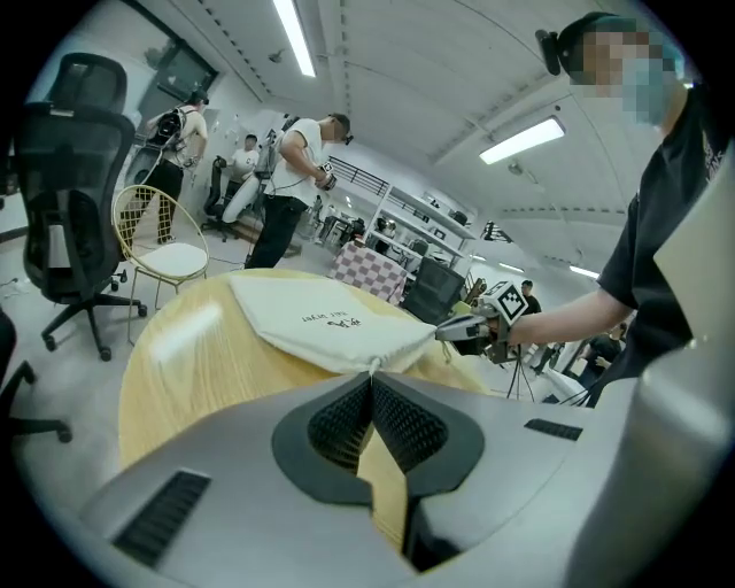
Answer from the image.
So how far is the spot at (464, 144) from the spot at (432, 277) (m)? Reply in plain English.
The distance from the spot at (464, 144) to the spot at (432, 277) is 2.274 m.
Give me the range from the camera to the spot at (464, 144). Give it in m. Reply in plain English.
Along the camera's viewing axis, the spot at (464, 144) is 1.994 m out.
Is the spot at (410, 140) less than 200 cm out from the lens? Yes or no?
no
